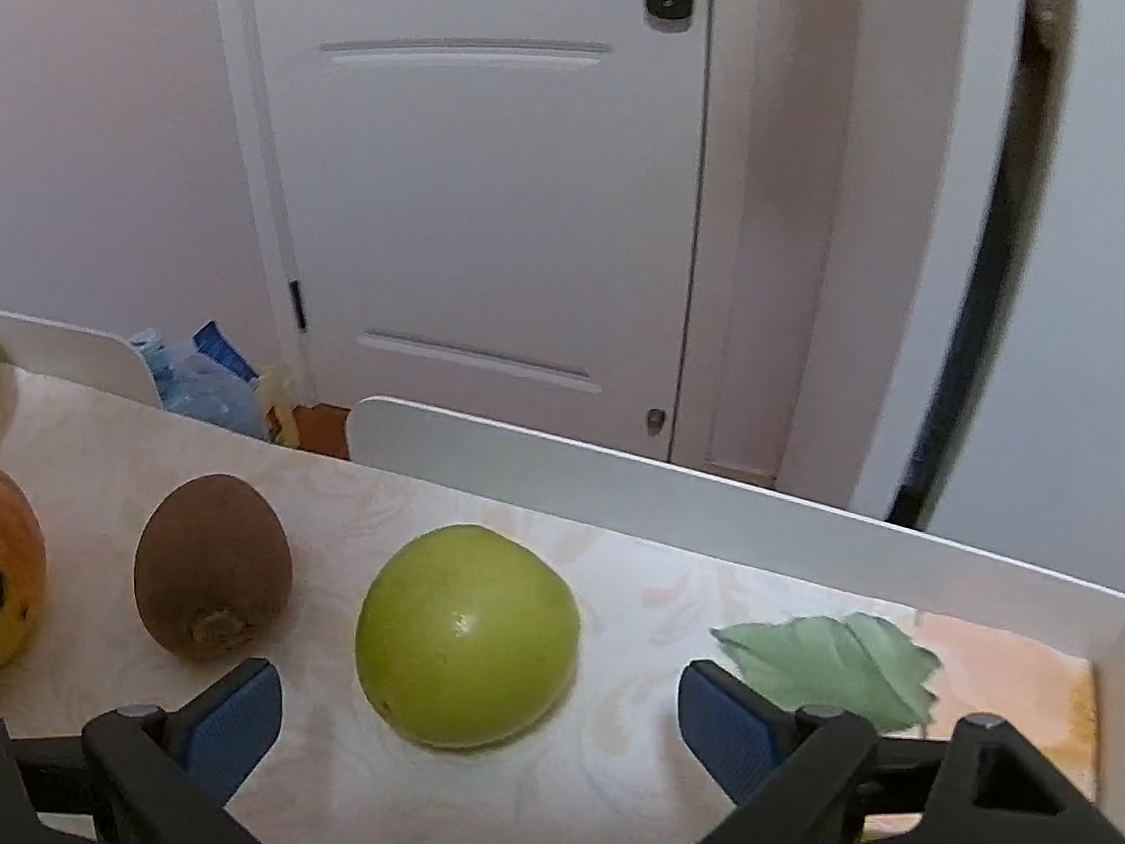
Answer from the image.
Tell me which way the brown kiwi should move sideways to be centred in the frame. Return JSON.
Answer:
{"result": "right"}
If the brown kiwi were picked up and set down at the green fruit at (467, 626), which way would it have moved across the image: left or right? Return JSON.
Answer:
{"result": "right"}
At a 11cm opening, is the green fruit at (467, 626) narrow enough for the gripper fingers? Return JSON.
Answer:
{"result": true}
